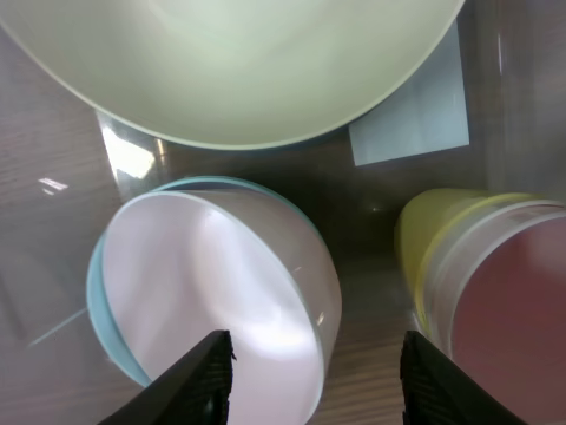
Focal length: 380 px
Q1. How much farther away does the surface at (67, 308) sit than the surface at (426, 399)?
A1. 0.19m

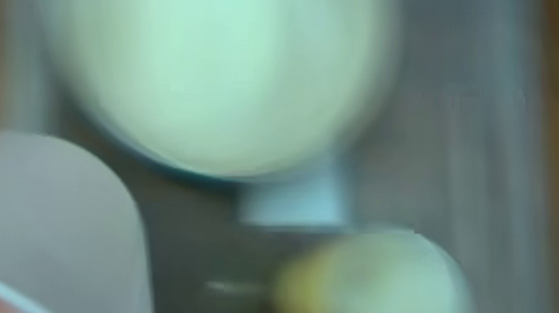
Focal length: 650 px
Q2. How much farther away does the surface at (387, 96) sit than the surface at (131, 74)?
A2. 0.11m

